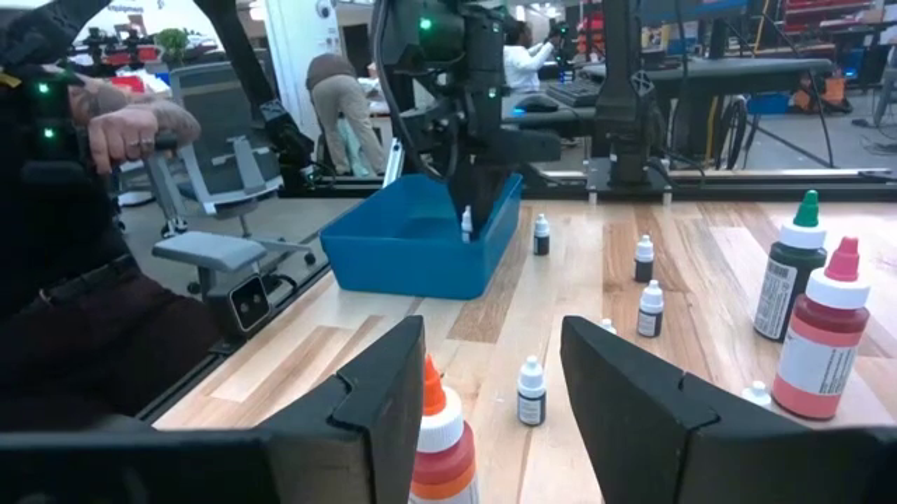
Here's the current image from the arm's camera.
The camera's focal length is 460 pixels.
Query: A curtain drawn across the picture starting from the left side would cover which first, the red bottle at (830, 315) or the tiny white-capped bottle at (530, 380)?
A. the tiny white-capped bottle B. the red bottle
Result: A
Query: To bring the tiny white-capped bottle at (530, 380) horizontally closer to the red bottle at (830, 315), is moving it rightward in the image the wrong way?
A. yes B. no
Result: B
